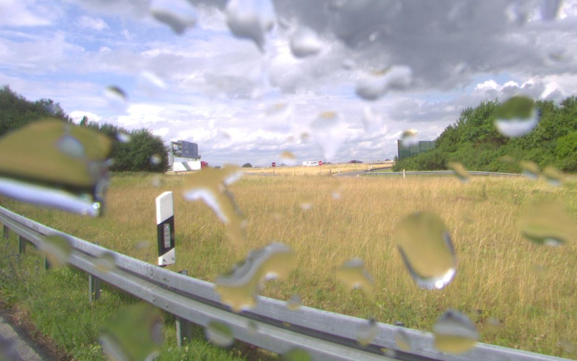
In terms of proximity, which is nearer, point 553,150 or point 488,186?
point 488,186

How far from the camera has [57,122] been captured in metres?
61.0

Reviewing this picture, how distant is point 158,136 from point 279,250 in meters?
68.7

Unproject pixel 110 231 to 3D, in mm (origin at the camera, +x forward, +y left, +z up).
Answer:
(10558, 3928, -1093)

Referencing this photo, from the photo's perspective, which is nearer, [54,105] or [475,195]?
[475,195]

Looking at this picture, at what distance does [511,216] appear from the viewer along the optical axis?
16.4 meters

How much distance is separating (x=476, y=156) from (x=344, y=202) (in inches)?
1906

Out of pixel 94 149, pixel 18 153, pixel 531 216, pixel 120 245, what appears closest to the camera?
pixel 120 245

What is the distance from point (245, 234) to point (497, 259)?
17.4 feet

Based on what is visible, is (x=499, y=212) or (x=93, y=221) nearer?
(x=93, y=221)

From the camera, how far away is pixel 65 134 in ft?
228

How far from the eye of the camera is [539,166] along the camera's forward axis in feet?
166

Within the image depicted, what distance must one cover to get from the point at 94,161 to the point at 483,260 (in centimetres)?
6630

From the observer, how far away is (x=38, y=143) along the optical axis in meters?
59.0

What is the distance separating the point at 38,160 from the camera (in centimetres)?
5981

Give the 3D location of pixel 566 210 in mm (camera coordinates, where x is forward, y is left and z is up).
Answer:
(17807, -11569, -1231)

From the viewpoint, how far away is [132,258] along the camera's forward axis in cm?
803

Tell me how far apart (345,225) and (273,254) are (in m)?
4.08

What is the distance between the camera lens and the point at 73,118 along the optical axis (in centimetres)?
8204

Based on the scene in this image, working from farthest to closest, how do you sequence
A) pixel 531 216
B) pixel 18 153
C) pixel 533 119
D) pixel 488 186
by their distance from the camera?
pixel 18 153 > pixel 533 119 > pixel 488 186 > pixel 531 216

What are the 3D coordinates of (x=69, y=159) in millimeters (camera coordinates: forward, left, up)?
(65741, 29936, 2757)

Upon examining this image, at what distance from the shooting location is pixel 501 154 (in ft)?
184

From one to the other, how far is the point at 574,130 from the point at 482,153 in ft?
37.0
